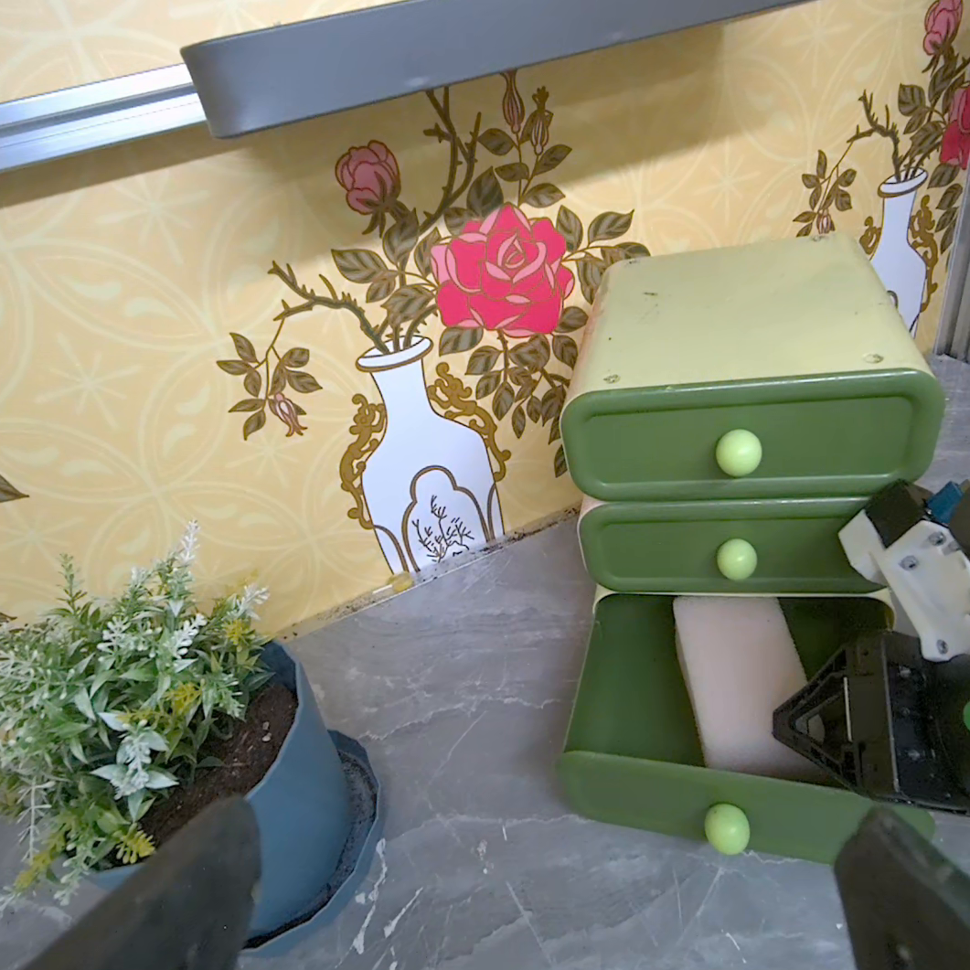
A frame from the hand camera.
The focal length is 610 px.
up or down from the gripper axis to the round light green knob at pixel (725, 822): Down
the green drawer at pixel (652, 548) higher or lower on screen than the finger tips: Higher
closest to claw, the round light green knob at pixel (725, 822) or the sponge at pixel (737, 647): The round light green knob
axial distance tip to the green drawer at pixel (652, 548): 10.3 inches
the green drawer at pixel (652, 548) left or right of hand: Right
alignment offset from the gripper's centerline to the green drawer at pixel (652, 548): Right by 2.8 inches / down by 4.5 inches
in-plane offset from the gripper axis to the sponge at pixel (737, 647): Right by 4.9 inches / down by 6.5 inches
